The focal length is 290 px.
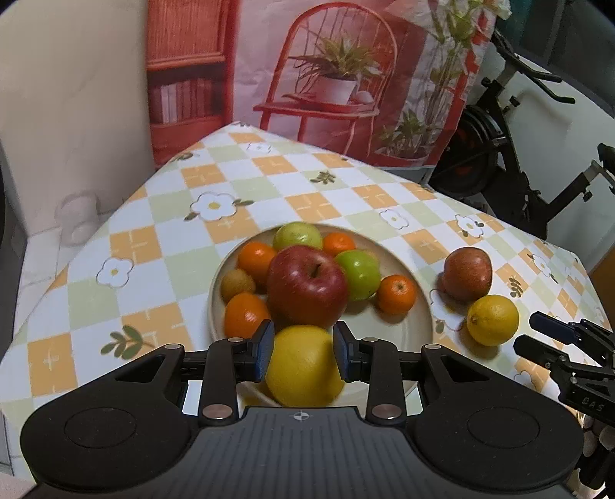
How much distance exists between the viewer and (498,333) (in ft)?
0.732

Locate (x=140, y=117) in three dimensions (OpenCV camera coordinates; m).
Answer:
(-0.561, -0.487, 0.790)

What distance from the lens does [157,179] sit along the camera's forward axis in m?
0.345

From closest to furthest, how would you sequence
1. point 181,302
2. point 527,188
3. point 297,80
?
point 181,302 < point 297,80 < point 527,188

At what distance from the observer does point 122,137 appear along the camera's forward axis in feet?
2.647

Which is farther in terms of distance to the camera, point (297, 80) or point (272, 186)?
point (297, 80)

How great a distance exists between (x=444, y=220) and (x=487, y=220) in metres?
0.130

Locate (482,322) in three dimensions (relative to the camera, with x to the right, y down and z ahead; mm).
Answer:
(176, 64, 232)

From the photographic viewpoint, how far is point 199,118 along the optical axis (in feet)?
2.088

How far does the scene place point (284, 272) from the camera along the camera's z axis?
20.0 cm

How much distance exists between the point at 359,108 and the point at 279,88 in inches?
12.06

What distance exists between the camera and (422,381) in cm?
8.8

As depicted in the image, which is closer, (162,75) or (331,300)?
(331,300)

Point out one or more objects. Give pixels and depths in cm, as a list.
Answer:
- beige plate (423, 307): 25.1 cm
- exercise bike (499, 154): 107.5 cm
- yellow lemon (303, 369): 14.7 cm
- big red apple (307, 287): 19.5 cm
- reddish apple (467, 275): 26.2 cm
- brownish fruit (238, 284): 22.2 cm

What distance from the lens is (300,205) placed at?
1.164ft

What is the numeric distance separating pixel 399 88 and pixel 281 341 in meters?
1.012

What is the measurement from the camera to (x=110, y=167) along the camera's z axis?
0.863 meters

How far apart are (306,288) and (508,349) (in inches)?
10.33
